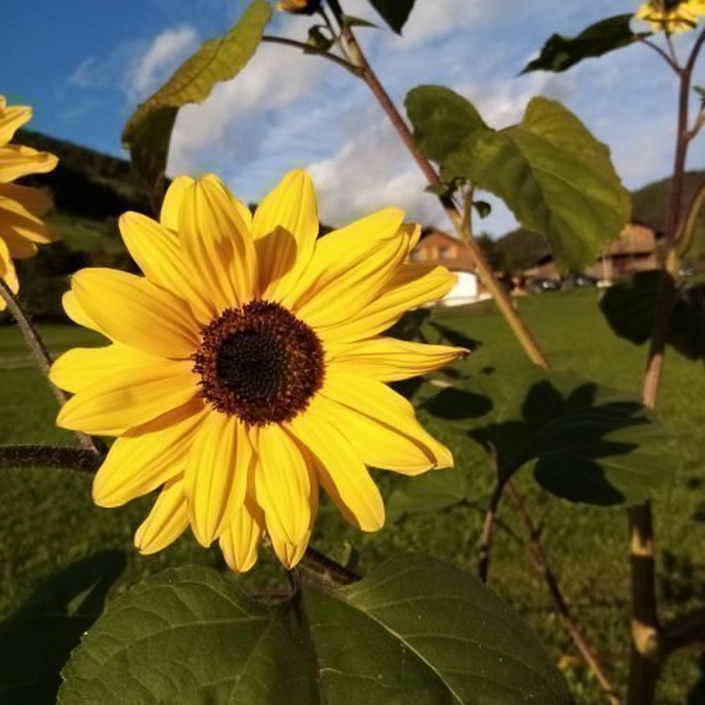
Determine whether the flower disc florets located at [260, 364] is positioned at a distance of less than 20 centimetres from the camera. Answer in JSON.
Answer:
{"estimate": false}
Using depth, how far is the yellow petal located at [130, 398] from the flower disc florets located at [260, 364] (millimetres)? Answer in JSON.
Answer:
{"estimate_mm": 63}
